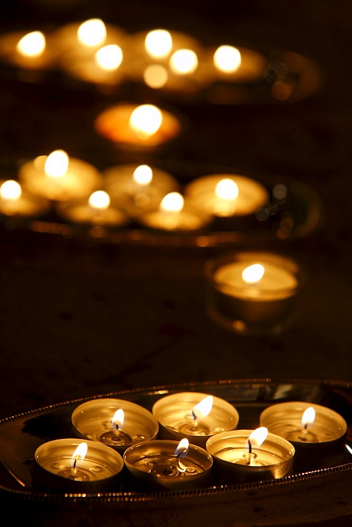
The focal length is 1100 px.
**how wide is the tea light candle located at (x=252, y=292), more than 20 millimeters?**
Yes

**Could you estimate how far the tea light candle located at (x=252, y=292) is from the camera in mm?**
492

